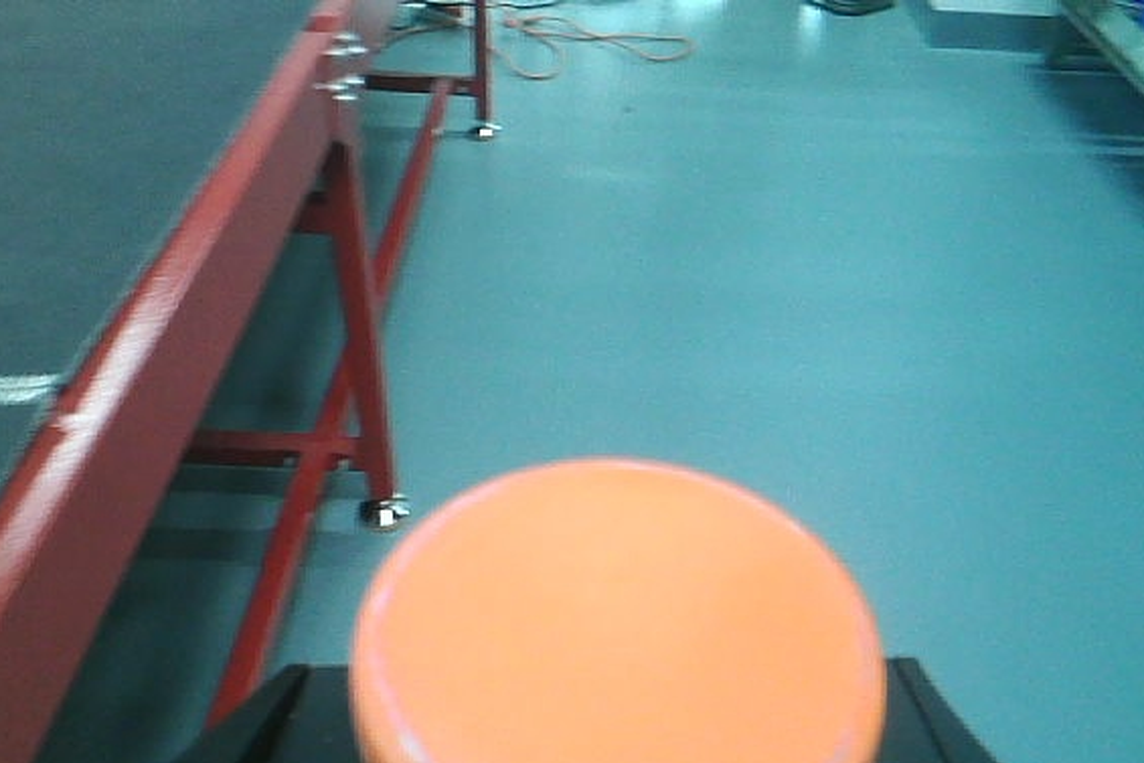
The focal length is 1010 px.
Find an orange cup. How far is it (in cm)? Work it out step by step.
Pixel: (618, 689)
Edge pixels: (355, 715), (881, 715)
Size in pixels = 881 - 355 = 526 px
Physical size: about 4.6 cm
Distance from the camera = focal length * physical size / size in pixels = 1010 * 4.6 / 526 = 8.8 cm
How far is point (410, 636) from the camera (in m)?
0.092
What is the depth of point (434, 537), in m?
0.102
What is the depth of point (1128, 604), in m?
1.495
